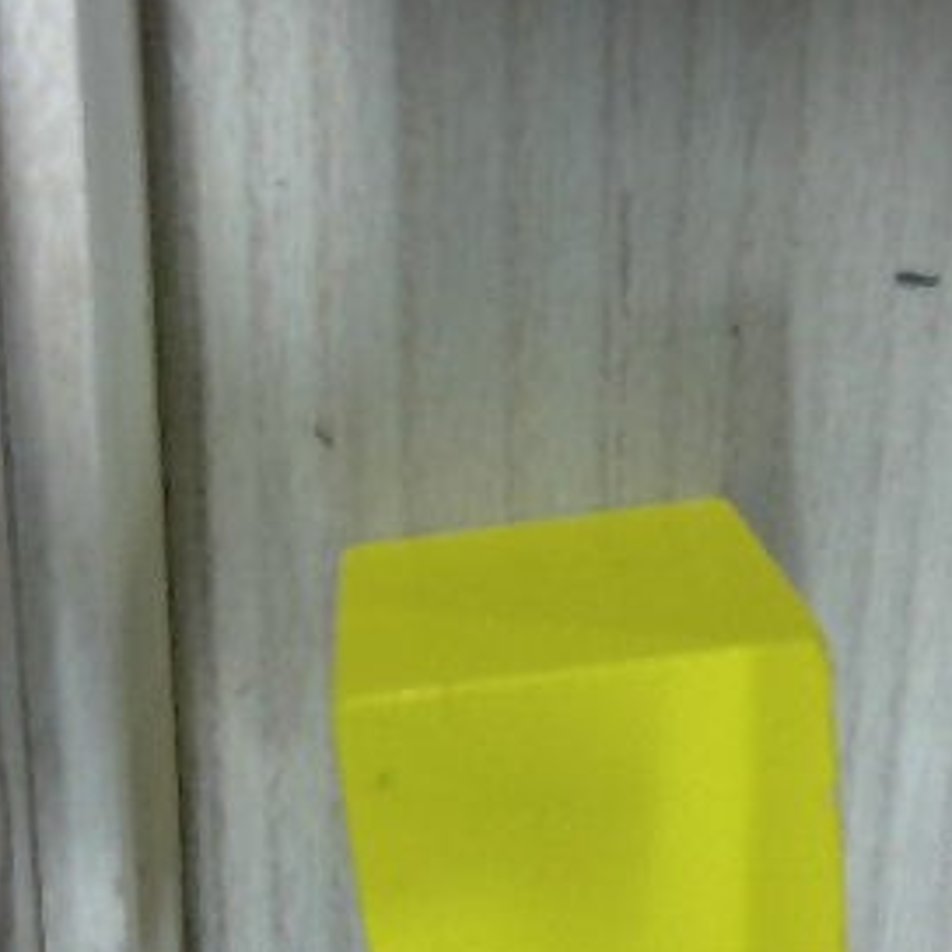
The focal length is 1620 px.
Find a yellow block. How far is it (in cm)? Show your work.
Pixel: (579, 701)
Opposite edges: (351, 845), (833, 780)
Apparent size = √((833 - 351)² + (845 - 780)²) = 486 px
Physical size ≈ 4.8 cm
Distance = focal length · physical size / apparent size = 1620 · 4.8 / 486 = 16.0 cm
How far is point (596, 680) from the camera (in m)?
0.158
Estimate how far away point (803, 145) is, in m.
0.194
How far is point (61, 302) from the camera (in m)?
0.152
